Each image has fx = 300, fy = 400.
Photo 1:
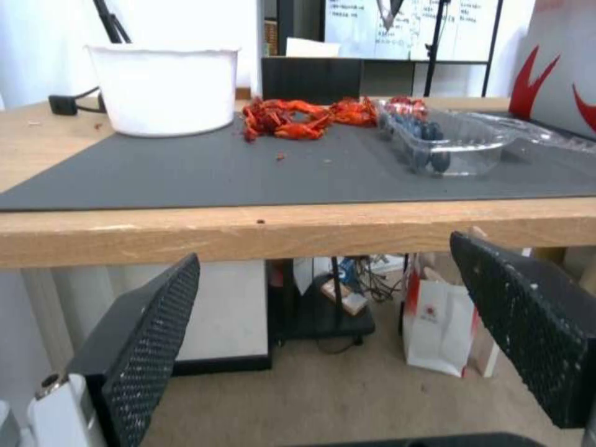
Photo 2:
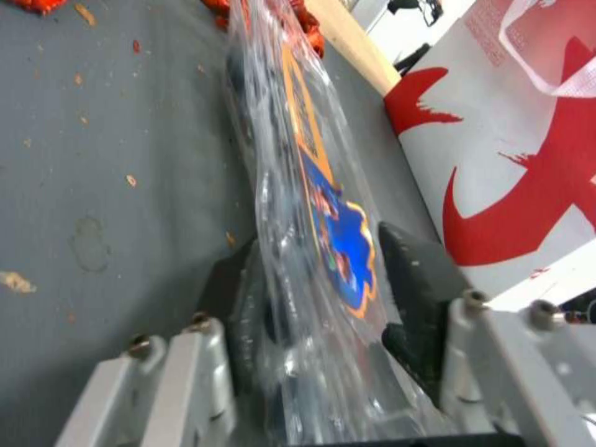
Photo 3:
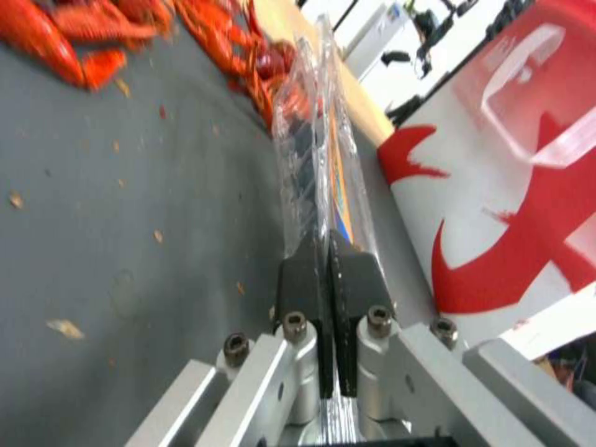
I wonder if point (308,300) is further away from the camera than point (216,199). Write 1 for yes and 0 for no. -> 0
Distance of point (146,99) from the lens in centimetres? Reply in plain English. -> In camera coordinates, point (146,99) has a depth of 16.7 cm.
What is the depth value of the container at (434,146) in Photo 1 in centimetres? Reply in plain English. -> The camera sees the container at (434,146) in Photo 1 at a depth of 28.6 cm.
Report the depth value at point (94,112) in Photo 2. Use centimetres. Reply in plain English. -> The estimated depth of point (94,112) in Photo 2 from the camera is 12.1 cm.
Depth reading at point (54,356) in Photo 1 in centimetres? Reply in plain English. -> Along the camera's viewing axis, point (54,356) in Photo 1 is 85.2 cm out.
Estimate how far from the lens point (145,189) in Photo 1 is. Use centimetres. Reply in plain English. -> The camera depth at point (145,189) in Photo 1 is 27.6 cm.
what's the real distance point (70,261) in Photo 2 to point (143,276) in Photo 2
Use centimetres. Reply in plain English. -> Measured point to point, point (70,261) in Photo 2 and point (143,276) in Photo 2 are 2.2 cm apart.
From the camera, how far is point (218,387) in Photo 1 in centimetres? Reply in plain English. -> The camera's distance to point (218,387) in Photo 1 comes out to 108.0 cm.
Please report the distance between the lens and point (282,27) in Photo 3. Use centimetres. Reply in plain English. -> The camera sees point (282,27) in Photo 3 at a depth of 42.3 cm.
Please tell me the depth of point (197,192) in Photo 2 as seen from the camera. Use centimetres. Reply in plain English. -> The camera is separated from point (197,192) in Photo 2 by 14.1 cm.
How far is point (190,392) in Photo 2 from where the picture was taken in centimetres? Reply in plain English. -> The camera is separated from point (190,392) in Photo 2 by 6.5 cm.
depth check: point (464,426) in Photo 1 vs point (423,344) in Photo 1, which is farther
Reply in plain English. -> Comparing how far point (464,426) in Photo 1 and point (423,344) in Photo 1 are from the camera, the farther is point (423,344) in Photo 1.
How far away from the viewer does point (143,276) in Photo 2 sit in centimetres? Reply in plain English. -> The estimated depth of point (143,276) in Photo 2 from the camera is 10.8 cm.
